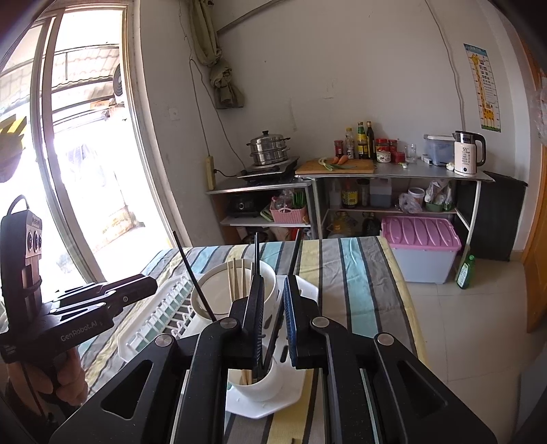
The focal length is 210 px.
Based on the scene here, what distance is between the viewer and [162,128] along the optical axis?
3.351 feet

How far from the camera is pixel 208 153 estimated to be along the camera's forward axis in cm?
137.2

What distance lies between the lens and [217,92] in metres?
1.36

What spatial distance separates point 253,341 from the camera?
2.79 inches

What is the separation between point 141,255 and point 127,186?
1.15 metres

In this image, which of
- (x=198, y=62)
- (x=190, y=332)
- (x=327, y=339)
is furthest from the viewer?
(x=198, y=62)

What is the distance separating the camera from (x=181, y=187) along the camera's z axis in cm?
120.3

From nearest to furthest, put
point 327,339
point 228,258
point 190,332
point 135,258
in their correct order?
point 327,339, point 190,332, point 228,258, point 135,258

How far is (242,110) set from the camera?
4.863 ft

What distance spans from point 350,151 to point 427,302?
110.7 cm

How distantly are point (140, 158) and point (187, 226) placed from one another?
0.54 meters

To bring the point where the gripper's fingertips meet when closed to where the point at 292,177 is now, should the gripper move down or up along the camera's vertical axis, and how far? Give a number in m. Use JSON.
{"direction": "up", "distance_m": 0.346}

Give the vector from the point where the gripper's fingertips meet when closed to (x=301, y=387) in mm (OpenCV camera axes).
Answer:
(37, 168, 84)

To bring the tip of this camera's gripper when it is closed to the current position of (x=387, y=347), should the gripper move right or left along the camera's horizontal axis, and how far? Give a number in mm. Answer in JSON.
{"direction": "right", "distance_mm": 41}

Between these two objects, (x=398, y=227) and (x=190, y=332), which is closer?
(x=190, y=332)

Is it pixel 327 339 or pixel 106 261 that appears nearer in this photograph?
pixel 327 339

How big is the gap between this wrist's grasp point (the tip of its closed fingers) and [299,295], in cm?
3.3

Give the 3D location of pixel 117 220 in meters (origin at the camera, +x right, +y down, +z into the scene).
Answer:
(-2.691, -0.149, 2.947)

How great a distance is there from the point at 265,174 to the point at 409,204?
959mm

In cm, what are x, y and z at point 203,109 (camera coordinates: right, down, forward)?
(-49.1, -85.4, 127.3)

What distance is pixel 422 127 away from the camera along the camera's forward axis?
3.358 feet

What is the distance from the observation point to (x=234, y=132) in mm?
1597

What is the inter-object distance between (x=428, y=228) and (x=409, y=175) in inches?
17.38

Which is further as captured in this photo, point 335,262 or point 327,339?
point 335,262

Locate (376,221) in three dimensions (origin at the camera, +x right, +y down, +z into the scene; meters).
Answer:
(0.751, -0.054, 1.390)

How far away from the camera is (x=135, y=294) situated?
0.15 m

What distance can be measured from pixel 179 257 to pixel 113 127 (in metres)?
2.90
